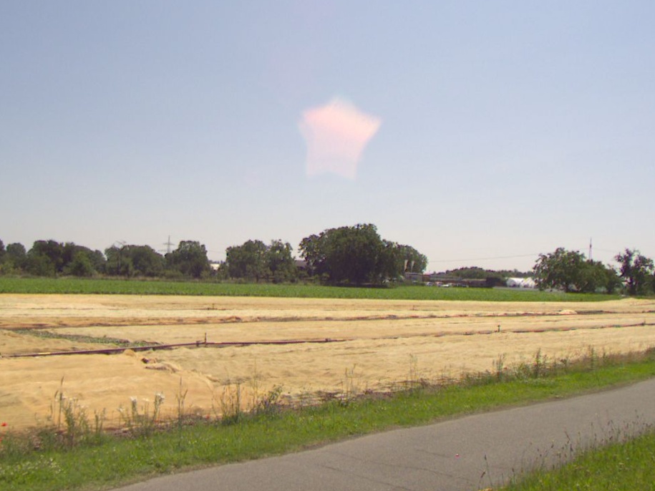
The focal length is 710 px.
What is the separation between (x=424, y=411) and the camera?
1072 centimetres

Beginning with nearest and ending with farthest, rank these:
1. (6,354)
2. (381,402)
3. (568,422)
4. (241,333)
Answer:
(568,422)
(381,402)
(6,354)
(241,333)

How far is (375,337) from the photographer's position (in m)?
26.6

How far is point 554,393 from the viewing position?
43.8 feet

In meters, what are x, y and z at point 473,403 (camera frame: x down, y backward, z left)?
(2.43, -11.69, -2.27)

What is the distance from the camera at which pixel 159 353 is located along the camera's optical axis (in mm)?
18482

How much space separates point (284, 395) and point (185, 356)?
6.34 meters

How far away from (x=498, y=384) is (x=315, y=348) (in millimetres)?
8754

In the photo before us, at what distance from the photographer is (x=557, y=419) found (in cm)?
1081

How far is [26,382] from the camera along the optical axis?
39.3 feet

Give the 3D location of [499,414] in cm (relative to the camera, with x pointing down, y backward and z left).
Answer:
(243, -1098, -250)

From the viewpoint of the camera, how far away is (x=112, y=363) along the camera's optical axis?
16490 mm

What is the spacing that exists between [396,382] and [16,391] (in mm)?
7663

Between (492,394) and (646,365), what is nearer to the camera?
(492,394)

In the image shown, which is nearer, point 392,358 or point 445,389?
point 445,389

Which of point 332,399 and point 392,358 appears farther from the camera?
point 392,358

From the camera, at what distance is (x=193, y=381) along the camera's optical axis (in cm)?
1355

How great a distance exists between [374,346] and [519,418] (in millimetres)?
12165

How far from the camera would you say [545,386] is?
1403cm

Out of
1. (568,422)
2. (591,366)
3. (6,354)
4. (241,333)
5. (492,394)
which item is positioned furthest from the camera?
(241,333)

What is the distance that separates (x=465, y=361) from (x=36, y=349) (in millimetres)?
11446

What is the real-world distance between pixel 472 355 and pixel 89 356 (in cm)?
1108

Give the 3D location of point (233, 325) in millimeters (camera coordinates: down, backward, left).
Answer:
(3431, -31242, 4156)
